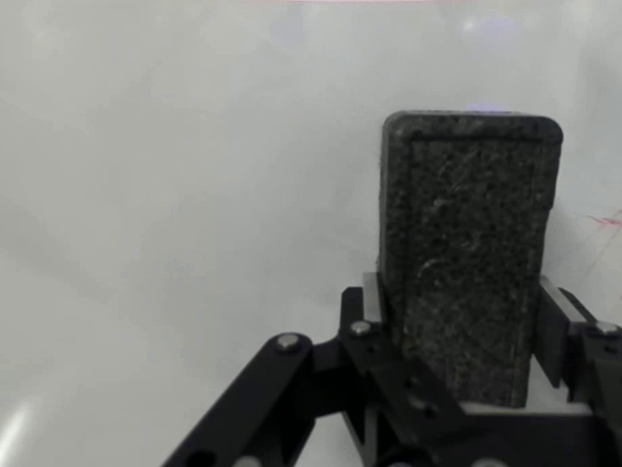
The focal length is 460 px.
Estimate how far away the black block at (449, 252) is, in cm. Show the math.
True span ≈ 5.0 cm
Endpoints: (379, 244), (540, 263)
Span in the image = √((540 - 379)² + (263 - 244)²) = 162 px
Distance from the camera = focal length · true span / span in the image = 460 · 5.0 / 162 = 14.2 cm
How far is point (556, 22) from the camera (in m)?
0.19
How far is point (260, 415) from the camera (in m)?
0.10
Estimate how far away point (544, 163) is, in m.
0.14
